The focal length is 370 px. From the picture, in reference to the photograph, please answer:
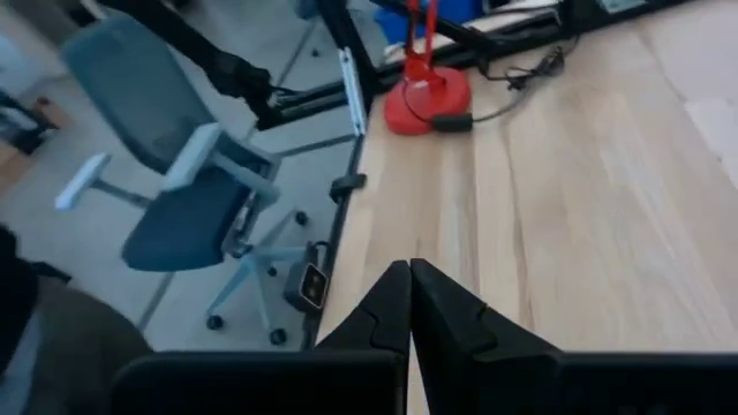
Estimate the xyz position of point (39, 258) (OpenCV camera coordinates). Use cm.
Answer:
(-261.2, 38.2, 290.9)

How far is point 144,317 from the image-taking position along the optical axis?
192.9 centimetres

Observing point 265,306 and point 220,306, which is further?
point 220,306

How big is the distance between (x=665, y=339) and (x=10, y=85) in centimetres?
611.8

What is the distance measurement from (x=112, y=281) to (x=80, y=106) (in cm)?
386.5

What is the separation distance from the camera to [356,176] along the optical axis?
0.578 meters

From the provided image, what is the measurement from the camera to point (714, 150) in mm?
374

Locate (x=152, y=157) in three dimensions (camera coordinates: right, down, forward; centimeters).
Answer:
(-86.9, -21.1, 147.6)

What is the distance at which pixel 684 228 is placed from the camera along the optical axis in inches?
13.29

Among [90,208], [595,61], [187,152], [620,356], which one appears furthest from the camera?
[90,208]

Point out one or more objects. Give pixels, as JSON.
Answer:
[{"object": "chair", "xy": [185, 196]}]

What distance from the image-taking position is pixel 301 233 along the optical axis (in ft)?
6.072

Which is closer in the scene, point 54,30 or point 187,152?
point 187,152

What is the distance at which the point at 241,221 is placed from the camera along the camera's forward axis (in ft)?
4.310

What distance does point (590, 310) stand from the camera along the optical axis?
0.326 metres

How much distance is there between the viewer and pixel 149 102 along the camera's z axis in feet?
4.385

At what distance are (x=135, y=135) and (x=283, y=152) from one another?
3.610 ft

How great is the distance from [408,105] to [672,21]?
0.384 m
